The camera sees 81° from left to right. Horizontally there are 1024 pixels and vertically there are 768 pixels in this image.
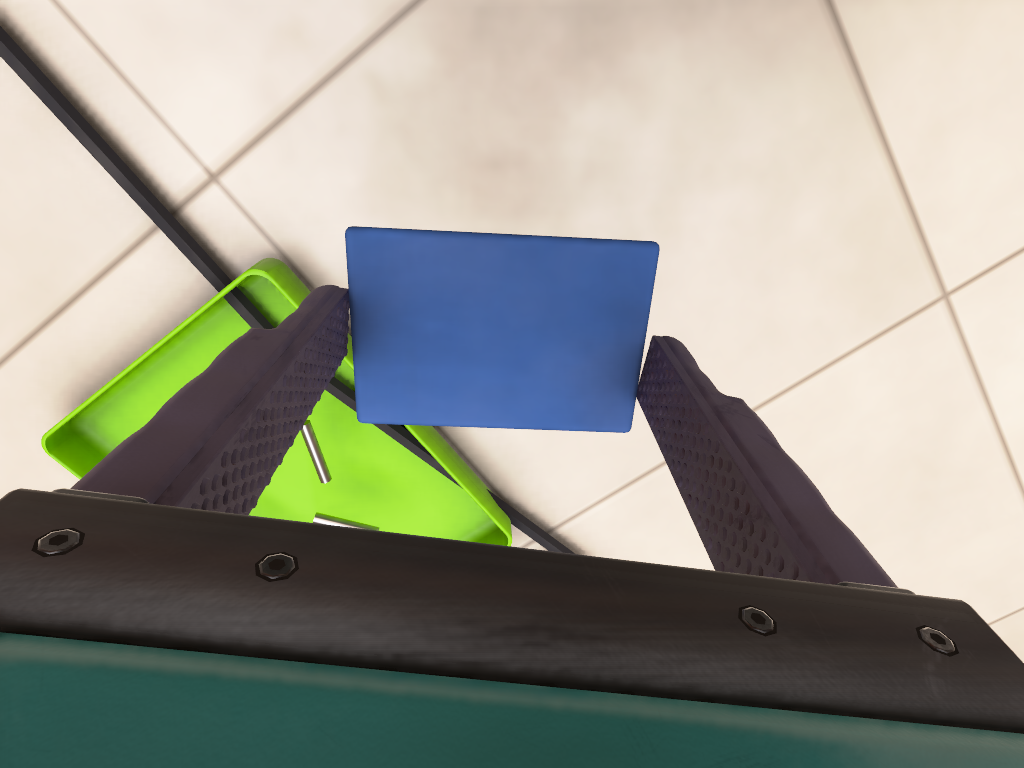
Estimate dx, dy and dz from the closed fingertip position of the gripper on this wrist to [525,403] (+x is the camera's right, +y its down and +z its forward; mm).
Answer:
(9, 21, 5)

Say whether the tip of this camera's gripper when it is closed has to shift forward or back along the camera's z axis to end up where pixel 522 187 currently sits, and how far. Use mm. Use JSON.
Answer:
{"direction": "forward", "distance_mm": 159}

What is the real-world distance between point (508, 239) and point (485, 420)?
6.5 cm

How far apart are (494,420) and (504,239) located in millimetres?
65

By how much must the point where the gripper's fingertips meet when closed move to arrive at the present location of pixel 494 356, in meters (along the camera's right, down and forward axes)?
(-0.001, 0.004, -0.003)

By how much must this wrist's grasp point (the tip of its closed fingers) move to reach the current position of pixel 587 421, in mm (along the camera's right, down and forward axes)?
(32, 27, 8)

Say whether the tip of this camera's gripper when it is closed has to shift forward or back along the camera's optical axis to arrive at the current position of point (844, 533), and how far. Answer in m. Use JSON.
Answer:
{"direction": "back", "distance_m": 0.094}

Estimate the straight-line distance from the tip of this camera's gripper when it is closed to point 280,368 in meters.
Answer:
0.085

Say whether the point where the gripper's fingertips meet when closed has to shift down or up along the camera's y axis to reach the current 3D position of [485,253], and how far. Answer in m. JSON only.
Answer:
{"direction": "up", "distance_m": 0.027}

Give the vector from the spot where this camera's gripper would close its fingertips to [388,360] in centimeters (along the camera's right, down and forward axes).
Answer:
(-3.8, 0.6, -0.3)

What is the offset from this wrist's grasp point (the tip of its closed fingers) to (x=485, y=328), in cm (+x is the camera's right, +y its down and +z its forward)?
(-0.4, -0.5, -0.8)

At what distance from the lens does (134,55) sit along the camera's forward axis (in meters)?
0.327

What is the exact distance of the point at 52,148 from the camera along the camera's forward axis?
1.130ft

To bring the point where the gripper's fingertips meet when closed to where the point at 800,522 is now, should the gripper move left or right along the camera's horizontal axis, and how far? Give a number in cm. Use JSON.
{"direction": "right", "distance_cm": 6.0}

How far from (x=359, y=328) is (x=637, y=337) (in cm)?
9.3

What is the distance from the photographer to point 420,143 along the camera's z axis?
353 millimetres

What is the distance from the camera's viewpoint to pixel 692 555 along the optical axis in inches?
19.69

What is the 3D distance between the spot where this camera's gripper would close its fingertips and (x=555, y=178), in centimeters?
19.6

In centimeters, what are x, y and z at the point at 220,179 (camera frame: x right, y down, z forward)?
(-17.3, -12.1, 35.6)

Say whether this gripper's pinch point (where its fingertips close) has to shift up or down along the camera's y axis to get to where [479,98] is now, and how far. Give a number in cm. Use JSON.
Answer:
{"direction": "up", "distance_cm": 15.0}
